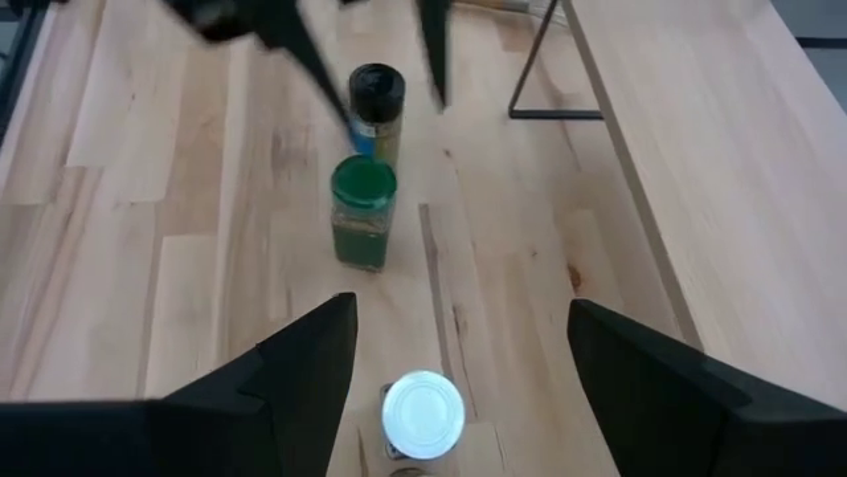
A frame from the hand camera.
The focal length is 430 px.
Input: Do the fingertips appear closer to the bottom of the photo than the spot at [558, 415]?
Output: No
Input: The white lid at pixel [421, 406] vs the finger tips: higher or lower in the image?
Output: Lower
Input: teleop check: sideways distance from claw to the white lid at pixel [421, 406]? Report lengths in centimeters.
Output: Left 1.3 centimeters
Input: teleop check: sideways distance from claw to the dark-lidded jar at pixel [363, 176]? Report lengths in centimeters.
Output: Left 5.2 centimeters
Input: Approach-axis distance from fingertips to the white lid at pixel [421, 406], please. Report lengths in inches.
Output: 3.5 inches
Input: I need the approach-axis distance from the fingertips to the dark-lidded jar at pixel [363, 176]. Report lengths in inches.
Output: 7.5 inches
